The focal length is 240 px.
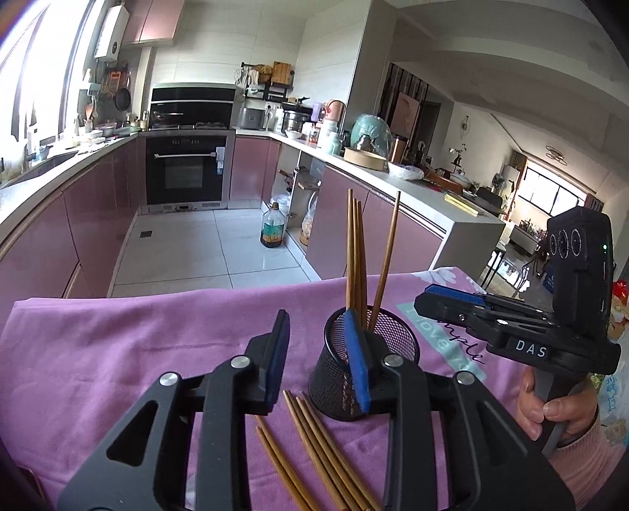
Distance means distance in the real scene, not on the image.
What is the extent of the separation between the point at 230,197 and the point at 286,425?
7.495ft

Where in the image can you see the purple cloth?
(118,353)

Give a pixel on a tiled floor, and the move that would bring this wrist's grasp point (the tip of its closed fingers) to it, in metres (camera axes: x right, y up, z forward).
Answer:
(220, 255), offset (-0.674, 0.023, 1.493)

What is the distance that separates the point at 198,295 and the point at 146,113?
2.54 meters

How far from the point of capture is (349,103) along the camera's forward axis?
150.6 centimetres

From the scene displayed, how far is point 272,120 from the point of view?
6.888 feet

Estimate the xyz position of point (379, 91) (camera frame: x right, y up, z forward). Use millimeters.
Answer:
(502, 1283, 1557)

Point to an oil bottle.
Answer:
(272,227)

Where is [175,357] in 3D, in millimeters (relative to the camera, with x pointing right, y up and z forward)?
(-157, -115, 220)

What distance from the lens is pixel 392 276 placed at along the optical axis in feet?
1.48

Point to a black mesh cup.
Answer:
[332, 383]

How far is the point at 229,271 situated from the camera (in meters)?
1.51

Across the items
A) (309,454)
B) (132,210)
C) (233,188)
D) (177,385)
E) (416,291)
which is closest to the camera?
(177,385)

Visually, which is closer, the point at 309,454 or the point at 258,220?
the point at 309,454

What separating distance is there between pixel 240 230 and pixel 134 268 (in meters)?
0.95

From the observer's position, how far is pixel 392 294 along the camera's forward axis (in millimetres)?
407

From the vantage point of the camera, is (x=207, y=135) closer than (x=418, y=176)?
No

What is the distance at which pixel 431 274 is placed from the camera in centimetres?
50.0

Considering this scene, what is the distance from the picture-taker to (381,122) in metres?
1.46

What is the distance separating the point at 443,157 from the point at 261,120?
3.60 meters

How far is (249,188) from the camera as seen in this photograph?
88.42 inches
